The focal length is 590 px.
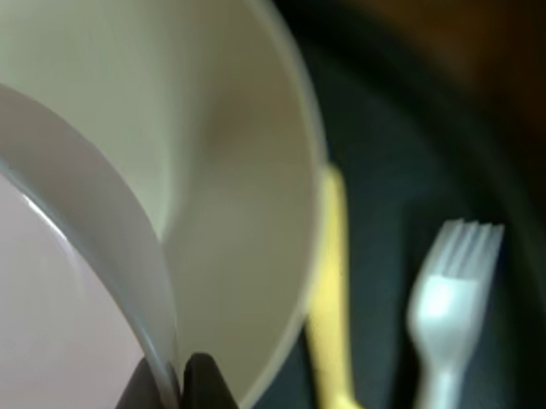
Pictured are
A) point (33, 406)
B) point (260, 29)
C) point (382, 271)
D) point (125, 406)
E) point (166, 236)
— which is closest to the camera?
point (125, 406)

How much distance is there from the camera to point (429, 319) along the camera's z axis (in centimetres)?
23.6

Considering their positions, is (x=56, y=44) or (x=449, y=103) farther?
(x=449, y=103)

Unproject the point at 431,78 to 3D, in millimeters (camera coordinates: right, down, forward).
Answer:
(58, -47, 225)

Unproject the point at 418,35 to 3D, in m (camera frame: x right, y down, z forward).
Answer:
(0.057, -0.067, 0.239)

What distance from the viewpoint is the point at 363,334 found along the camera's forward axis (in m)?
0.240

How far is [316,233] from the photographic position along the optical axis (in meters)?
0.184

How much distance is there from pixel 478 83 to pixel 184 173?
0.406ft

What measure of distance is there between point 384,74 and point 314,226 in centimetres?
7.6

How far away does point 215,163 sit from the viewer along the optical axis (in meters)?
0.206

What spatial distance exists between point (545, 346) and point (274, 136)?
14.7cm

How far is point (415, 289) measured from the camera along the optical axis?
0.242 metres

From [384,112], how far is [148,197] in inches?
3.81

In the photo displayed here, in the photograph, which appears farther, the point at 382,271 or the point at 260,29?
the point at 382,271

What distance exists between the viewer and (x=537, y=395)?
25.5cm

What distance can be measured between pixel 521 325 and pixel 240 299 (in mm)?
124

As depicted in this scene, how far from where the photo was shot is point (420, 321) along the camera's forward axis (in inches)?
9.34

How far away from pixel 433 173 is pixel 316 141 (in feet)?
0.255

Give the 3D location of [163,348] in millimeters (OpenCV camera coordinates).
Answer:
(-17, 22, 88)

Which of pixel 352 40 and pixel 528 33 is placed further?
pixel 528 33

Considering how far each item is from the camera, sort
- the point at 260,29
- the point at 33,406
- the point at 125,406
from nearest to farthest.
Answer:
the point at 125,406 < the point at 33,406 < the point at 260,29

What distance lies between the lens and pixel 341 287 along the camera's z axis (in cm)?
23.4

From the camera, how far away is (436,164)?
240mm
